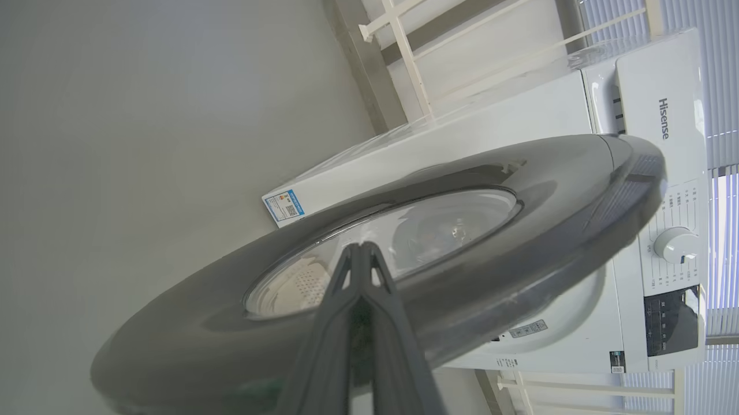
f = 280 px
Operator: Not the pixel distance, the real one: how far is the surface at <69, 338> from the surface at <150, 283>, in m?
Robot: It comes to 0.126 m.
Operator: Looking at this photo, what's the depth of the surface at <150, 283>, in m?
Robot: Somewhere near 0.485 m.
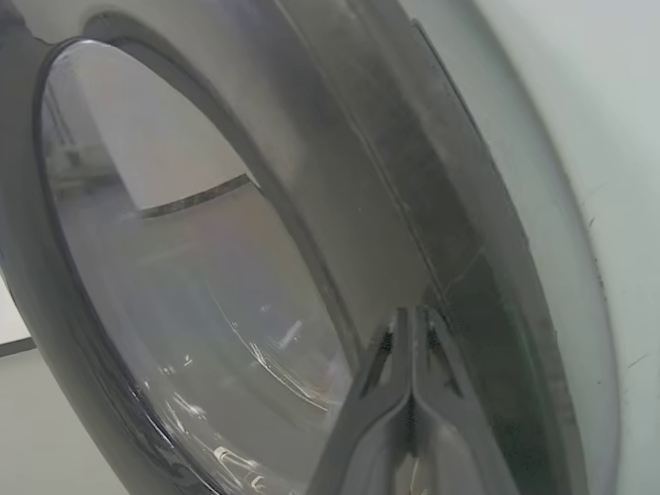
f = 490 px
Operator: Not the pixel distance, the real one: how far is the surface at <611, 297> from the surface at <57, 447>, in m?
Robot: It comes to 1.148 m.
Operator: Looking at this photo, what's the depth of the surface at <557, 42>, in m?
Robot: Somewhere near 0.096 m.
